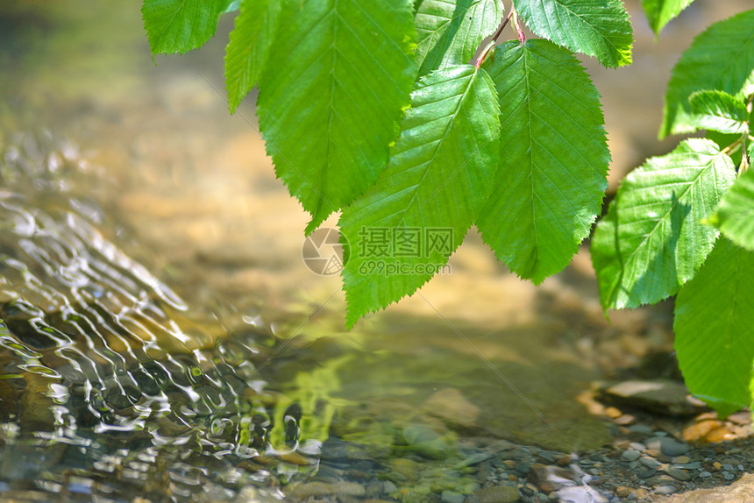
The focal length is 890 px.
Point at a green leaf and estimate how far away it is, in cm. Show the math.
Pixel: (423, 189)
Opposite edges: (352, 324), (482, 70)
Apparent size = √((482 - 352)² + (324 - 70)²) = 285 px
True size ≈ 8.4 cm
Distance from the camera = focal length × true size / apparent size = 890 × 8.4 / 285 = 26.2 cm
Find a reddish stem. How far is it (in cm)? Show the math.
Pixel: (492, 41)
Opposite edges: (475, 67), (512, 10)
Apparent size = √((512 - 475)² + (67 - 10)²) = 68 px
True size ≈ 2.0 cm
Distance from the camera = focal length × true size / apparent size = 890 × 2.0 / 68 = 26.2 cm
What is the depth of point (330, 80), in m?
0.24
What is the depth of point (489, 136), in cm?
26.0
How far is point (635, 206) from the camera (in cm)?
30.7
